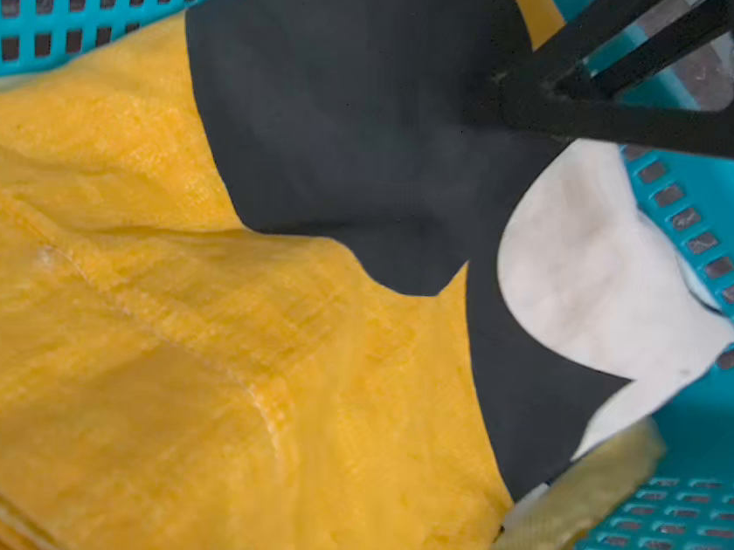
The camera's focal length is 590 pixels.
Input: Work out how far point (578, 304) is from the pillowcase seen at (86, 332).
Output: 7.3 in
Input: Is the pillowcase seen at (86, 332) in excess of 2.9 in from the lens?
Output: Yes
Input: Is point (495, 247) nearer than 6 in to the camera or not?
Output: No
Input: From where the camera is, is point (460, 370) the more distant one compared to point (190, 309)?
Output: Yes
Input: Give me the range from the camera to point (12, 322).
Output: 4.1 in
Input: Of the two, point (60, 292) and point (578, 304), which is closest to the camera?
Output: Point (60, 292)
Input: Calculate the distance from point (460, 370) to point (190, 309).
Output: 4.5 in
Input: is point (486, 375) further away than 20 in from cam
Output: No
